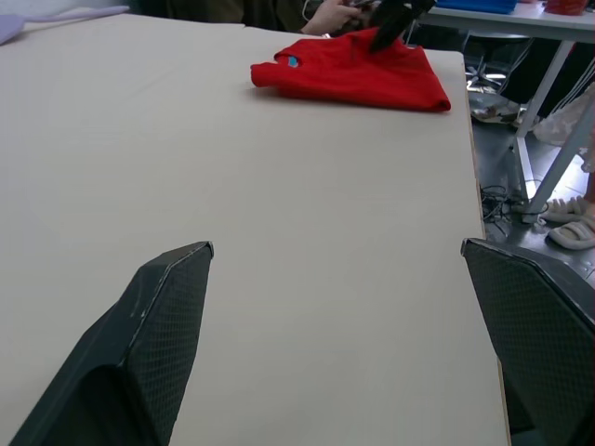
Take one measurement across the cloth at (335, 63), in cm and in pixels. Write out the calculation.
Actual size ≈ 22.1 cm
Endpoints: (275, 57), (434, 74)
Size in the image = √((434 − 275)² + (74 − 57)²) = 160 px
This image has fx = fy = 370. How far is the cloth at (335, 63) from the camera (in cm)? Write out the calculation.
Depth = focal length × actual size ÷ size in the image = 370 × 22.1 ÷ 160 = 51.1 cm
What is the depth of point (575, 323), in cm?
6.1
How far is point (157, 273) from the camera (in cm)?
7.3
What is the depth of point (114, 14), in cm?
80.6
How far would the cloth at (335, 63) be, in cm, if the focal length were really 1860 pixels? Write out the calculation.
Depth = focal length × actual size ÷ size in the image = 1860 × 22.1 ÷ 160 = 256.9 cm
